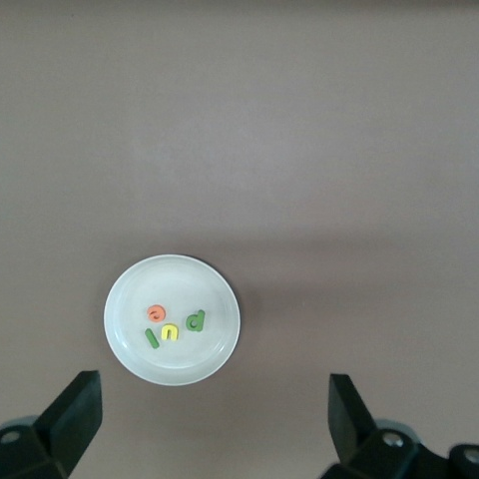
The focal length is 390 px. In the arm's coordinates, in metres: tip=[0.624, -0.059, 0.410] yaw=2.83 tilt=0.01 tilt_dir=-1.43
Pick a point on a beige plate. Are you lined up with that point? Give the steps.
Beige plate: pixel (213, 353)
Going straight down, the gripper lands at: (235, 252)
Error right in the picture ≈ -0.036 m
Error up in the picture ≈ -0.151 m
Picture right, in the arm's axes = (cos(yaw), sin(yaw)) = (cos(2.83), sin(2.83)) = (-0.952, 0.307)
Picture up, in the arm's axes = (-sin(yaw), cos(yaw)) = (-0.307, -0.952)
Move = error right × picture right + error up × picture up = -0.036 × (-0.952, 0.307) + (-0.151) × (-0.307, -0.952) = (0.081, 0.133) m
New position = tip + move = (0.624, -0.059) + (0.081, 0.133) = (0.705, 0.074) m
Distance to move = √(0.081² + 0.133²) = 0.156 m
Lined up (within 0.02 m)? 0.156 ≥ 0.02, so no
